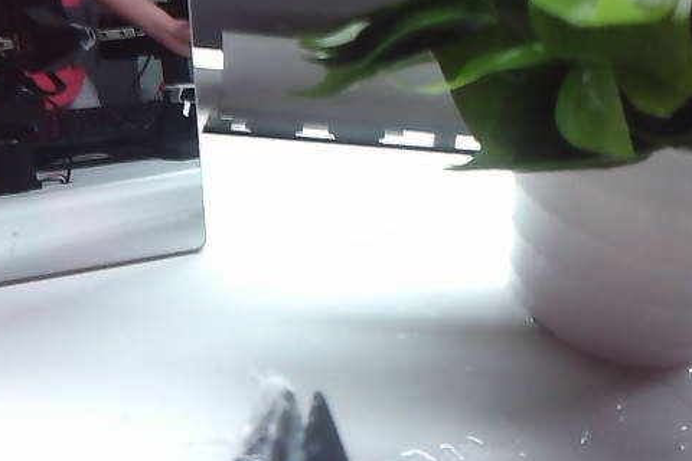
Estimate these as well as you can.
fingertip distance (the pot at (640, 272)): 238mm
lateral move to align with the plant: right by 71mm
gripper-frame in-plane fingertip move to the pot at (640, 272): right by 131mm, then down by 108mm
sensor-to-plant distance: 164mm
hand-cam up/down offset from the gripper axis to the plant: up by 30mm
